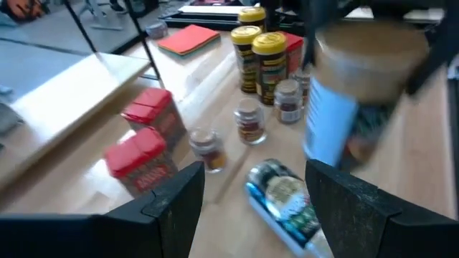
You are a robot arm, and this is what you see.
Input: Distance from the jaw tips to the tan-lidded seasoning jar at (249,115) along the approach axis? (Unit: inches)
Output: Roughly 8.0 inches
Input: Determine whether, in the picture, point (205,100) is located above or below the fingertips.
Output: Above
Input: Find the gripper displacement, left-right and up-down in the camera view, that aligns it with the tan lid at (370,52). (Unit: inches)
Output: 2.7 inches right and 2.1 inches up
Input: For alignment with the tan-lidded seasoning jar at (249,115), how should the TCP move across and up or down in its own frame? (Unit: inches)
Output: 0.5 inches right and 1.3 inches down
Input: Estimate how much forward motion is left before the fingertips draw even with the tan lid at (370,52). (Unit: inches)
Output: Roughly 1.7 inches
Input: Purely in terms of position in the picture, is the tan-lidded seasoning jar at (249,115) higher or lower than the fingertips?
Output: Higher
